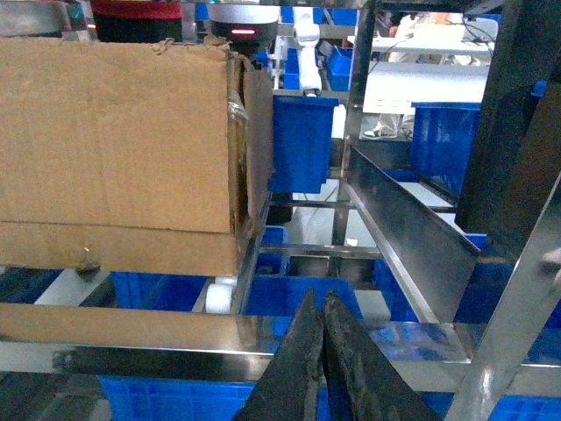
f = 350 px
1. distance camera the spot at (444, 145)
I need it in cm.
77.9 centimetres
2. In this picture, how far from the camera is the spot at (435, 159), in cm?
80.4 centimetres
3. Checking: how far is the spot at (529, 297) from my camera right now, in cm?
23.0 centimetres
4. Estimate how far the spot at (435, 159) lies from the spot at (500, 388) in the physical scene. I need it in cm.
61.9 centimetres
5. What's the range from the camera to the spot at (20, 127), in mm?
278 millimetres
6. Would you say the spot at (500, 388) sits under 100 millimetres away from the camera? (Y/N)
N
